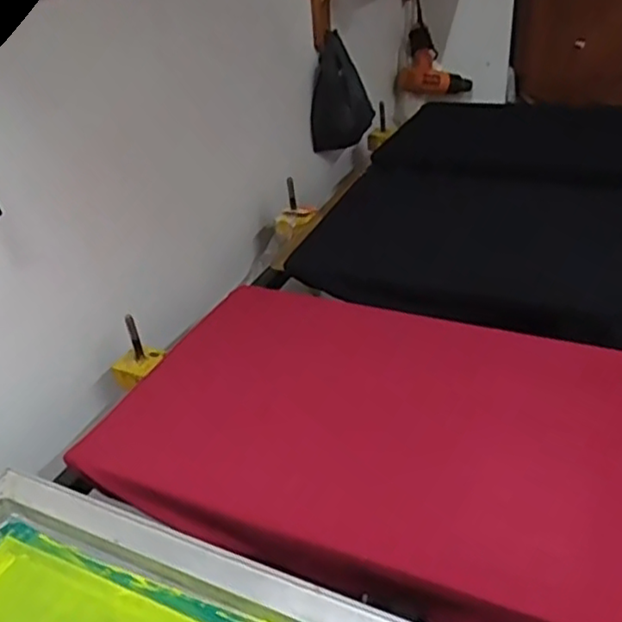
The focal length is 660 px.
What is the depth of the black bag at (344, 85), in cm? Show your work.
Endpoints: (336, 30), (343, 149)
Actual span ≈ 26.3 cm
Apparent span = √((343 − 336)² + (149 − 30)²) = 119 px
Depth = focal length × actual span ÷ apparent span = 660 × 26.3 ÷ 119 = 145.9 cm
